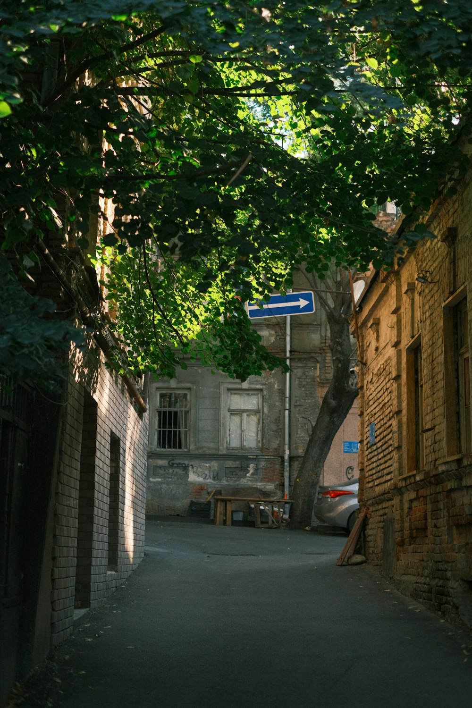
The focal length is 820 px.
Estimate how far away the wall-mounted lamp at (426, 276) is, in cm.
1000.8
